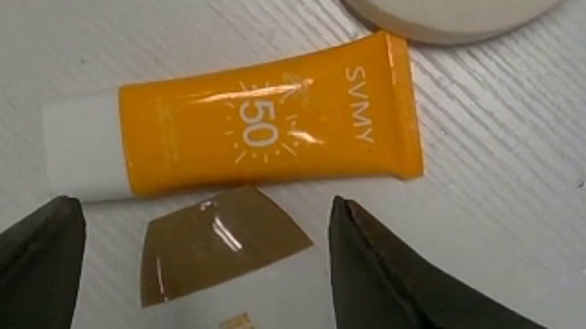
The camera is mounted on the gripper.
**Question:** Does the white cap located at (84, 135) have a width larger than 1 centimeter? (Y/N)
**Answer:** Y.

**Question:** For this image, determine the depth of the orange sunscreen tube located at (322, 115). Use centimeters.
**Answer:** 21.6 centimeters.

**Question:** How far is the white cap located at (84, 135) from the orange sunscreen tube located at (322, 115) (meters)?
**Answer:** 0.074 meters.

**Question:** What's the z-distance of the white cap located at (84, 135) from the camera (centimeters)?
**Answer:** 22.5 centimeters.

